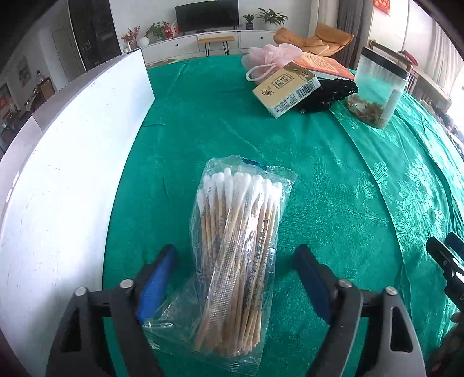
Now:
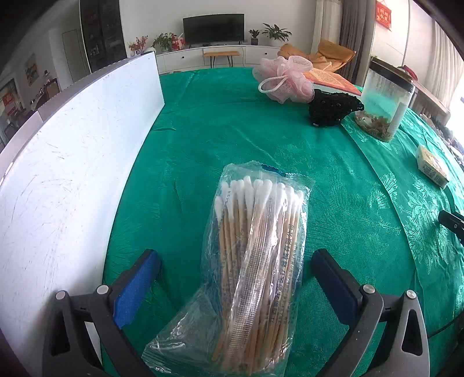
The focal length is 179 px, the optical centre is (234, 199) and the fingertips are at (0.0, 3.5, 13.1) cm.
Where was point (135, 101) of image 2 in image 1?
[124, 100]
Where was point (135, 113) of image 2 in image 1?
[125, 112]
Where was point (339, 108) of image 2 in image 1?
[329, 95]
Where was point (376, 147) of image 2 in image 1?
[367, 135]
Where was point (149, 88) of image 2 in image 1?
[137, 87]
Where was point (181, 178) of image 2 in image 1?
[170, 174]
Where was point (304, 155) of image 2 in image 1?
[289, 145]
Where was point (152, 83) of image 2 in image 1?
[141, 81]
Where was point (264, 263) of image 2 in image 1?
[238, 255]
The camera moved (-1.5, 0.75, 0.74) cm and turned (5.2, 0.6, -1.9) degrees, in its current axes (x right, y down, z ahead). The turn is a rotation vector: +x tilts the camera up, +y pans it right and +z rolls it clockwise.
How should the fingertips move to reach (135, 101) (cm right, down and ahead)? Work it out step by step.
In image 1: (124, 100)
Lens distortion: too large to triangulate
Depth by eye ≈ 15.2 cm
Right of the camera ≈ -10.8 cm
Down from the camera ≈ -10.7 cm
Offset = (right, down, depth) - fingertips = (-10.8, -10.7, 15.2) - (0.0, 3.5, 13.1) = (-10.8, -14.2, 2.1) cm
Would closing now pinch that exact spot? no
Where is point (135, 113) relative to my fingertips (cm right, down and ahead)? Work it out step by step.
In image 1: (125, 112)
Lens distortion: too large to triangulate
Depth by eye ≈ 15.8 cm
Right of the camera ≈ -10.9 cm
Down from the camera ≈ -9.5 cm
Offset = (right, down, depth) - fingertips = (-10.9, -9.5, 15.8) - (0.0, 3.5, 13.1) = (-10.9, -13.0, 2.7) cm
Would closing now pinch that exact spot? no
